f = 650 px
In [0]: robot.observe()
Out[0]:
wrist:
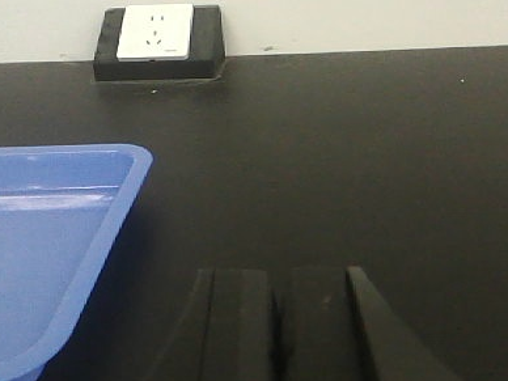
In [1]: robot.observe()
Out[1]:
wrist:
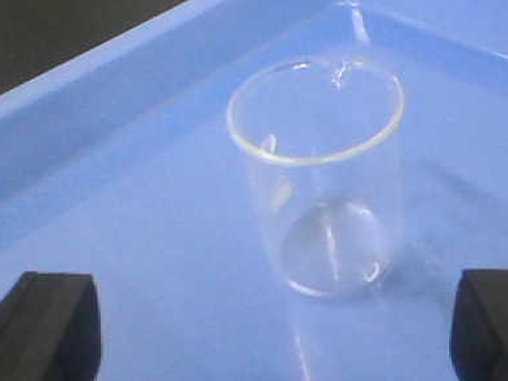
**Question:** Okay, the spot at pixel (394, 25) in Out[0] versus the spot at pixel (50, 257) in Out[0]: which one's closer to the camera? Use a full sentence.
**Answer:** For the spot at pixel (394, 25) in Out[0] versus the spot at pixel (50, 257) in Out[0], closer to the camera is the spot at pixel (50, 257) in Out[0].

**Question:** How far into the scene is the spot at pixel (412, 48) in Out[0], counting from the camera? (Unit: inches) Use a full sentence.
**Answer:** The spot at pixel (412, 48) in Out[0] lies at roughly 31.4in from the camera.

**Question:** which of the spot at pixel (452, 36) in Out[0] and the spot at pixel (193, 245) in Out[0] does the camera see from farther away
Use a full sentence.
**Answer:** When the spot at pixel (452, 36) in Out[0] and the spot at pixel (193, 245) in Out[0] are compared by camera distance, the farther is the spot at pixel (452, 36) in Out[0].

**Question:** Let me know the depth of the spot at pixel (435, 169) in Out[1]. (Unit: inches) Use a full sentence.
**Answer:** The spot at pixel (435, 169) in Out[1] lies at roughly 8.9in from the camera.

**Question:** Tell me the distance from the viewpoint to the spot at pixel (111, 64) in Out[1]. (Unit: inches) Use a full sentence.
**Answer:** The depth of the spot at pixel (111, 64) in Out[1] is 10.1in.

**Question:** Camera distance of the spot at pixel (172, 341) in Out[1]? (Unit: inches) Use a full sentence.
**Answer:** The camera sees the spot at pixel (172, 341) in Out[1] at a depth of 7.6in.

